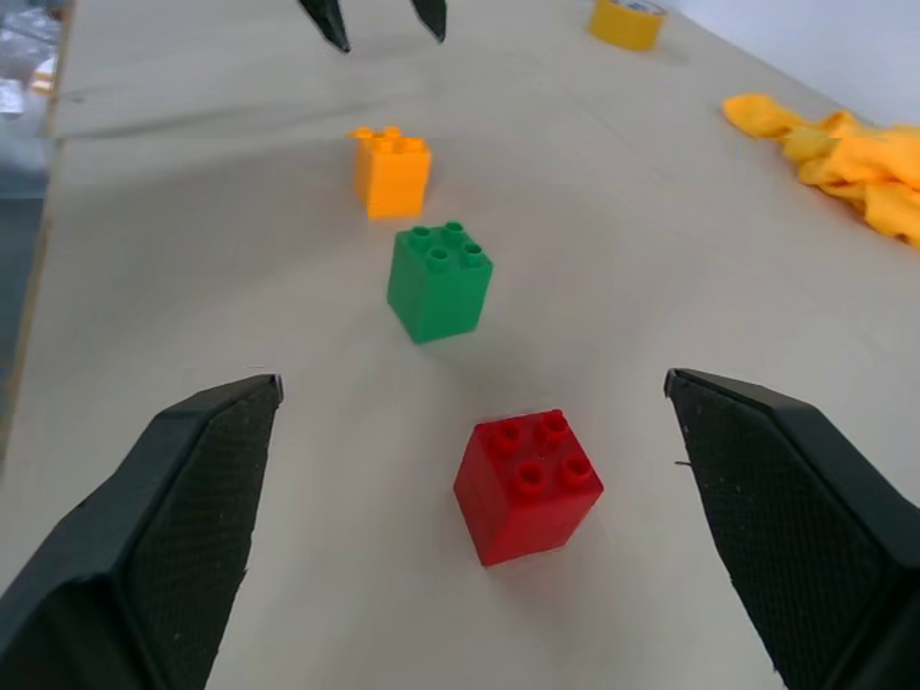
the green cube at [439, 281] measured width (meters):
0.044
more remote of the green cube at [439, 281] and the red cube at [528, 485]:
green cube
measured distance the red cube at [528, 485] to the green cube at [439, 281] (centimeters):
9.5
